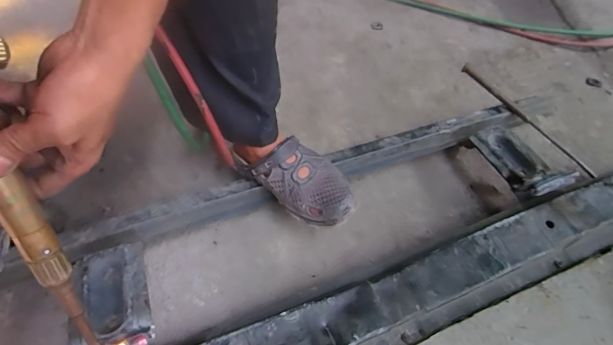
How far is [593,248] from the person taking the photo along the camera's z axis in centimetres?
56.0

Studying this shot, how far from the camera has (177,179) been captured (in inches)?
28.18

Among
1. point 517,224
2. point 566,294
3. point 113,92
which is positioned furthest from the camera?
point 566,294

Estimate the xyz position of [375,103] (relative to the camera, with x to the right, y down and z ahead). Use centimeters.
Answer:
(17.0, -16.7, 88.4)

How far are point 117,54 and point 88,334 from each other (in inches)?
10.30

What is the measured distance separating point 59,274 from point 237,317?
0.292m

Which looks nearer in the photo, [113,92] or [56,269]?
[113,92]

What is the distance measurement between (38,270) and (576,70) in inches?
49.03

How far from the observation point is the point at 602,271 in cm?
62.1

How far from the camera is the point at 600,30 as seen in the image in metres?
1.042

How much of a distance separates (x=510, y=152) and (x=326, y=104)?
0.402 m

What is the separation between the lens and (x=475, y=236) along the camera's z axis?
519 mm

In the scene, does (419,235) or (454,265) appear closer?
(454,265)

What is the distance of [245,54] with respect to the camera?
1.552ft

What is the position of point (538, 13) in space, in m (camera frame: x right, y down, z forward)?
(0.780, -0.535, 1.184)

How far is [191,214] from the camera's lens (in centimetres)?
61.7

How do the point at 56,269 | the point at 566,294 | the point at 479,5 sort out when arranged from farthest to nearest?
the point at 479,5 > the point at 566,294 > the point at 56,269

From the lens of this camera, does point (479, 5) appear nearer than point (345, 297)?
No

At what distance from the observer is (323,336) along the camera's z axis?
0.441 metres

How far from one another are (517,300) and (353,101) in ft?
1.791

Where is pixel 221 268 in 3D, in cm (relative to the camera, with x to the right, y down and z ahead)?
(-13.9, 16.0, 61.1)

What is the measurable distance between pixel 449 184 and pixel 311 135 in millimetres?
309

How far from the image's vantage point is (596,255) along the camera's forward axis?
0.563m
